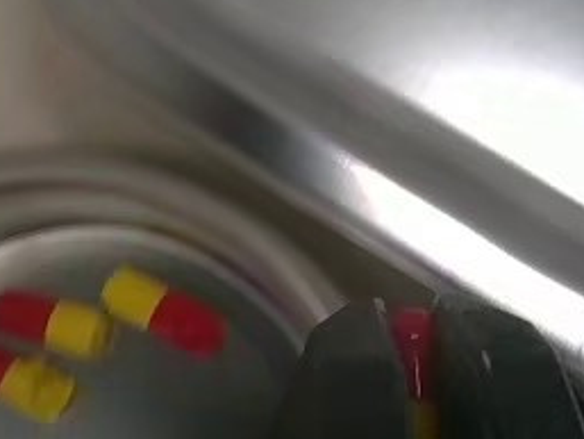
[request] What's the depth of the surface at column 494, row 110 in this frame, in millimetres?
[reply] The range from the camera to the surface at column 494, row 110 is 153 mm.
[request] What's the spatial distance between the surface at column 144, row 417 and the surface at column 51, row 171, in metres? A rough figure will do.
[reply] Measured in 3D, the distance from the surface at column 144, row 417 to the surface at column 51, row 171 is 0.04 m.
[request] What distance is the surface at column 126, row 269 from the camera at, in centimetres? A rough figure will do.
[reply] The surface at column 126, row 269 has a depth from the camera of 14 cm.
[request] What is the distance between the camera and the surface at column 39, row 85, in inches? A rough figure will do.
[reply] The depth of the surface at column 39, row 85 is 6 in.
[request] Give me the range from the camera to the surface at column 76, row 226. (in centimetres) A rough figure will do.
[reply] From the lens, the surface at column 76, row 226 is about 14 cm away.
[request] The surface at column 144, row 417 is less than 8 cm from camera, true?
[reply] no
